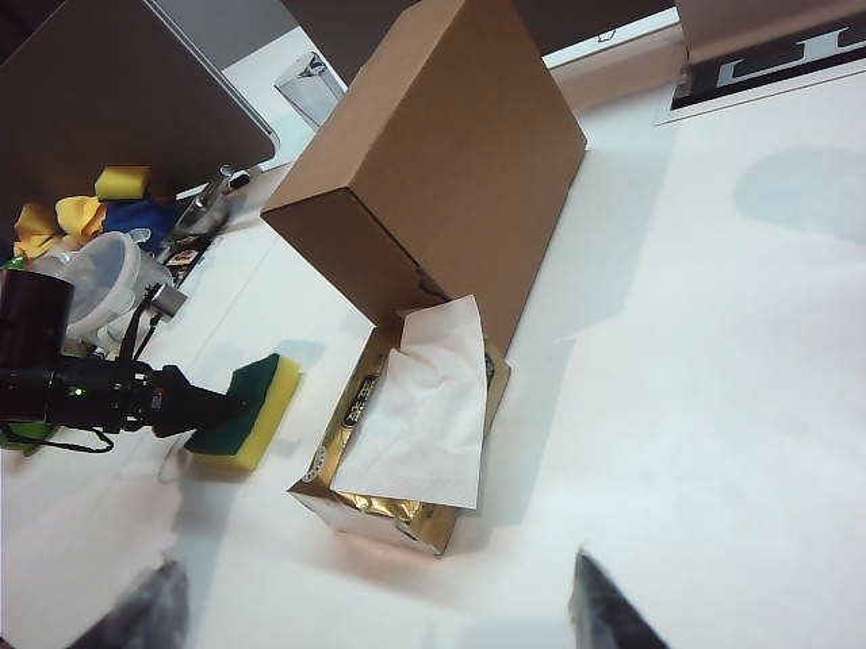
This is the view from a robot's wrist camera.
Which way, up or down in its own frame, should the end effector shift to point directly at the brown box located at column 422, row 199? down
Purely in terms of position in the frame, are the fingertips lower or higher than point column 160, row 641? Higher
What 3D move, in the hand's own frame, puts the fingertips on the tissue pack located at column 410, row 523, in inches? 0.4 left, then 7.4 down, then 6.6 forward
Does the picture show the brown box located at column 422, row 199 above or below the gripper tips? Above
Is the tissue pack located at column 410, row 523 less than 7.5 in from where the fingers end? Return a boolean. False
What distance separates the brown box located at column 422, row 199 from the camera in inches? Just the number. 14.9
